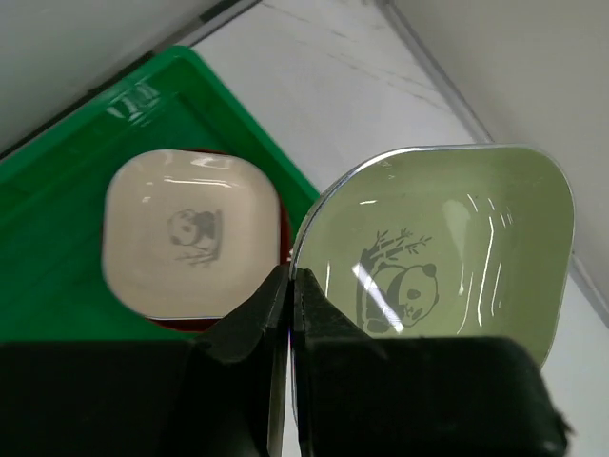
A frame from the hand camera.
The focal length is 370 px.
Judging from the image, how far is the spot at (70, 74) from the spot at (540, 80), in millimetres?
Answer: 499 millimetres.
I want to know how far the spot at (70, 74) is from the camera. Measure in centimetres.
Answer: 34.7 centimetres.
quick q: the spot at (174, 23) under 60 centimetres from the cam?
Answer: Yes.
